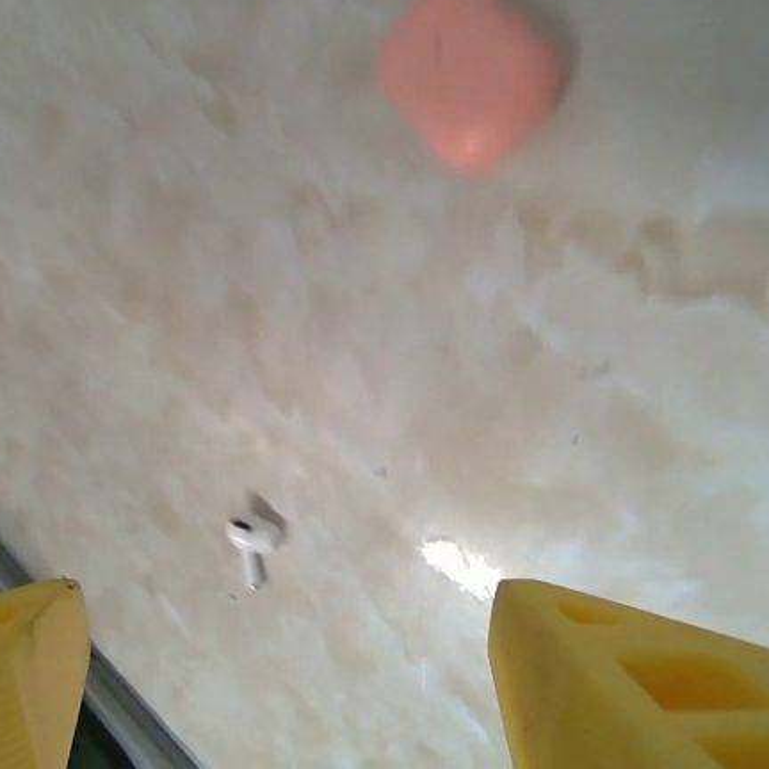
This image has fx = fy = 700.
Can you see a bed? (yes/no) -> no
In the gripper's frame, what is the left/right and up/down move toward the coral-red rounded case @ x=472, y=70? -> 56mm to the right / 57mm up
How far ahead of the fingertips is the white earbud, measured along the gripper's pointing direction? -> ~155mm
